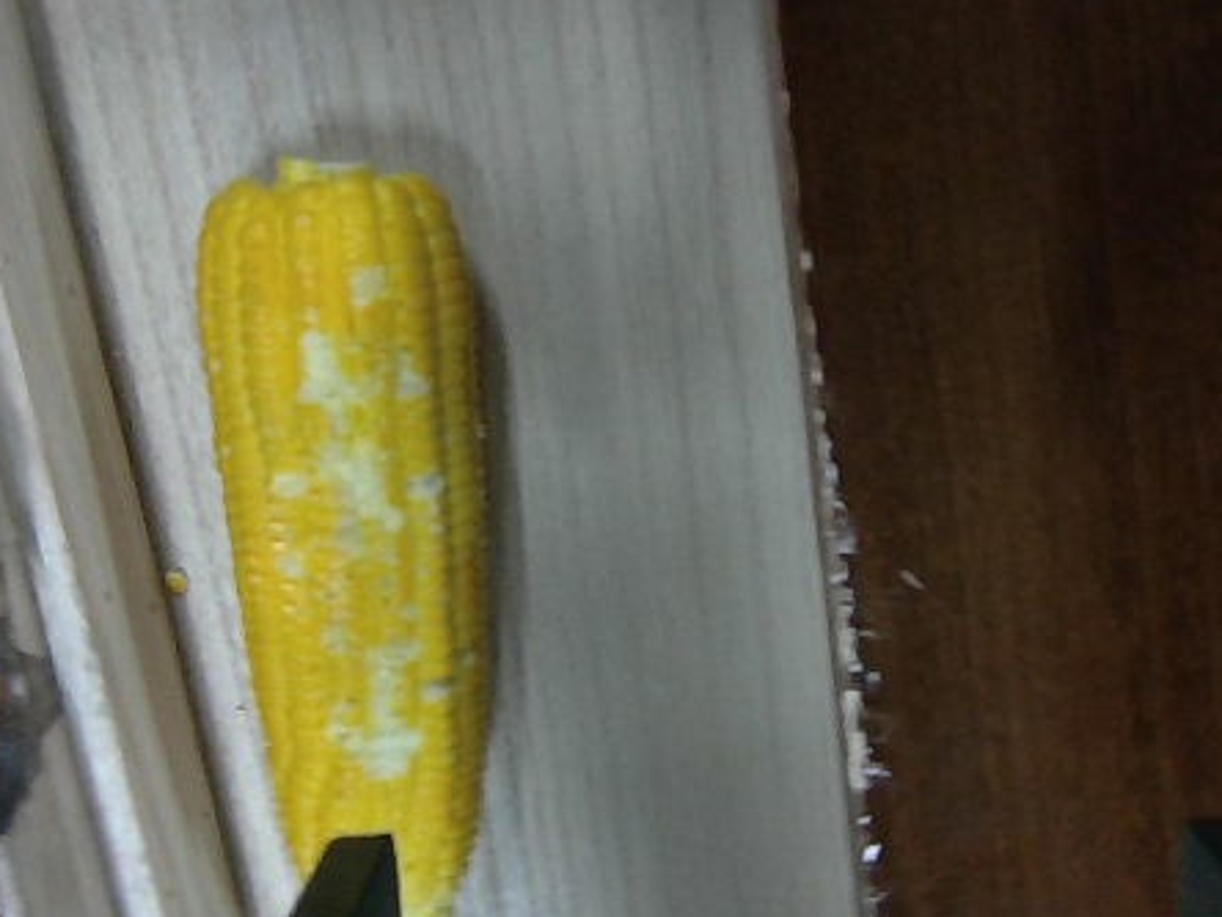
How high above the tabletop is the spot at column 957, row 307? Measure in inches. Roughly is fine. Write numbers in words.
Zero inches.
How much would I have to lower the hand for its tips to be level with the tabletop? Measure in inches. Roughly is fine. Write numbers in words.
Two inches.
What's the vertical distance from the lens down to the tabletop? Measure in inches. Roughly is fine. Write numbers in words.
Seven inches.
